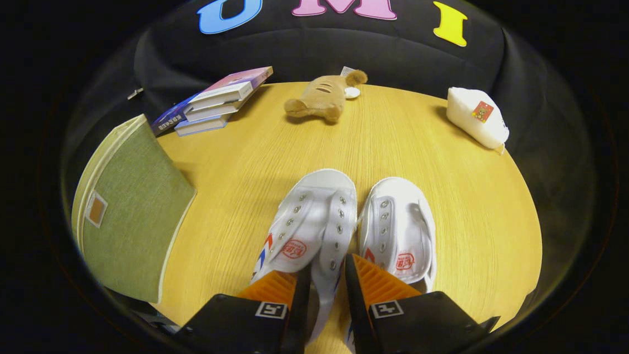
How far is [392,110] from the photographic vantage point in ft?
1.24

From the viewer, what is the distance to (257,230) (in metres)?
0.21

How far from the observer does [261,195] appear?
249mm

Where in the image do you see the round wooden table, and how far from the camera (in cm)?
(459, 211), 18.7 cm

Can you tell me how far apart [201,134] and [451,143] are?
0.57m

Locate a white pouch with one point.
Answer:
[477,116]

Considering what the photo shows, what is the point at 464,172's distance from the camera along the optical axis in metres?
0.23

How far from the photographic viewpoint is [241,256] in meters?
0.19

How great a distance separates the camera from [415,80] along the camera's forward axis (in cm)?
51.9

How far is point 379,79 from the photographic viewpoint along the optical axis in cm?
54.9

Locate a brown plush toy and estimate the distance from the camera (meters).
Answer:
(320, 99), 0.336 meters

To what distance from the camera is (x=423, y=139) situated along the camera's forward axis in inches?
11.66

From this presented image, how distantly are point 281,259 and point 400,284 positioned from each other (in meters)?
0.09

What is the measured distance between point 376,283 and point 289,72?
730 millimetres

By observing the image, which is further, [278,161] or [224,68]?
[224,68]

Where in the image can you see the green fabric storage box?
(131, 222)

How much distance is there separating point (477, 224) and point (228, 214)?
0.35m

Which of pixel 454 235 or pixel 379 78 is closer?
pixel 454 235

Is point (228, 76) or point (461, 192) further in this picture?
point (228, 76)

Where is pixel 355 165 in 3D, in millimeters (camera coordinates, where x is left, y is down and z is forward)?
(-61, -19, 266)

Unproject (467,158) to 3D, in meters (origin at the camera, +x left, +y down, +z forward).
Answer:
(-0.287, -0.046, 0.255)
